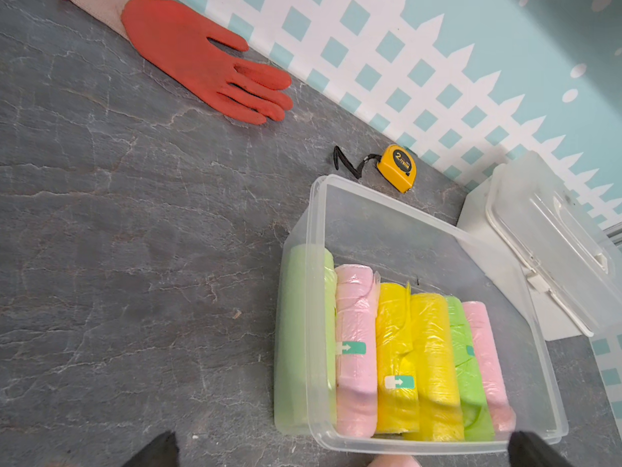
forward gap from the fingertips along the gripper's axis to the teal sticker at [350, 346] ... 16.1 cm
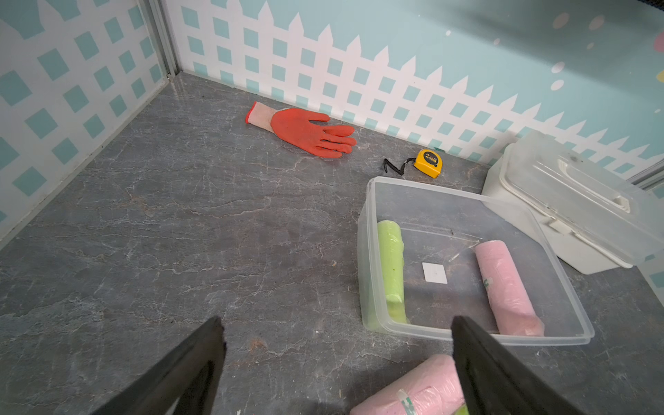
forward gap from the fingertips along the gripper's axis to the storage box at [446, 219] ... 30.7 cm
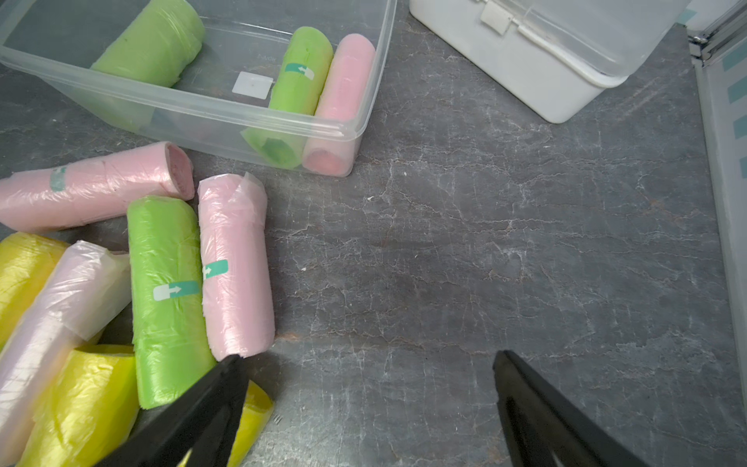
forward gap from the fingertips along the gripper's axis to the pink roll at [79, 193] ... 14.1 cm
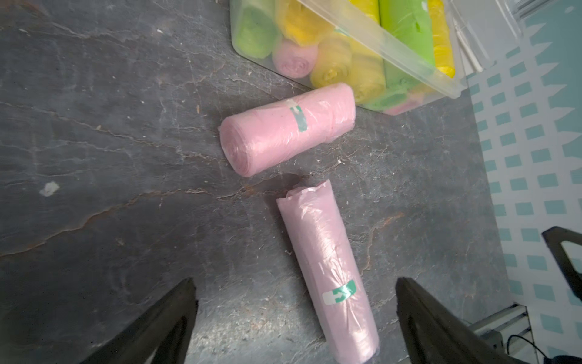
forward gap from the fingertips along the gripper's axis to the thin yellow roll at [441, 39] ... 22.3 cm
